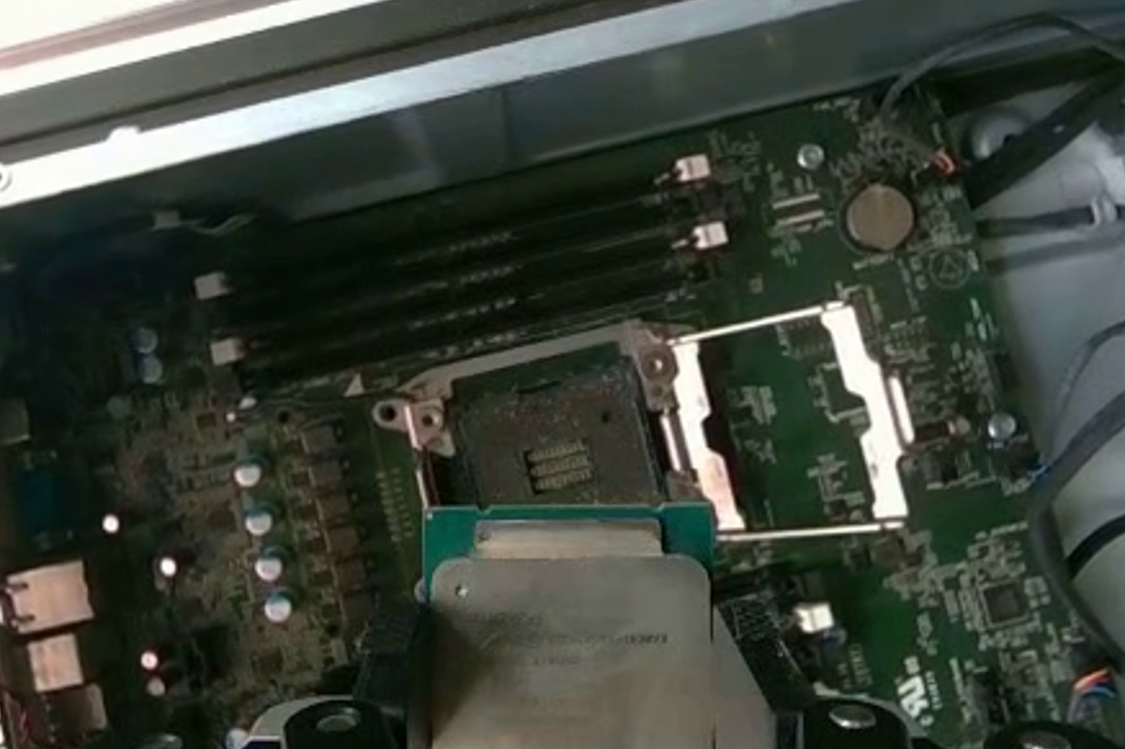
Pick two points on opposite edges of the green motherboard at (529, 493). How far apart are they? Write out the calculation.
Physical span ≈ 28.2 cm
Edges: (96, 573), (1018, 403)
Apparent span = √((1018 − 96)² + (573 − 403)²) = 938 px
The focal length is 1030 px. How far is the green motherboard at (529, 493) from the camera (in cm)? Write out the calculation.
Depth = focal length × physical span ÷ apparent span = 1030 × 28.2 ÷ 938 = 31.0 cm
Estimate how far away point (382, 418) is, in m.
0.315
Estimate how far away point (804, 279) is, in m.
0.316
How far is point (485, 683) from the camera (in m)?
0.155
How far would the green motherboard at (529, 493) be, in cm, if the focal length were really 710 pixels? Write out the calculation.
Depth = focal length × physical span ÷ apparent span = 710 × 28.2 ÷ 938 = 21.3 cm
